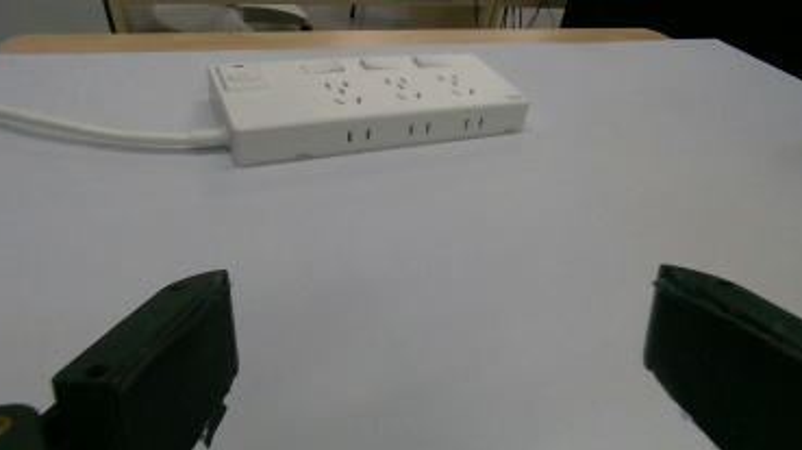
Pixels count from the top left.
<question>How long is the power strip, measured along its longest visible side?
[A] 25 inches
[B] 14 inches
[C] 8 inches</question>
<answer>[C]</answer>
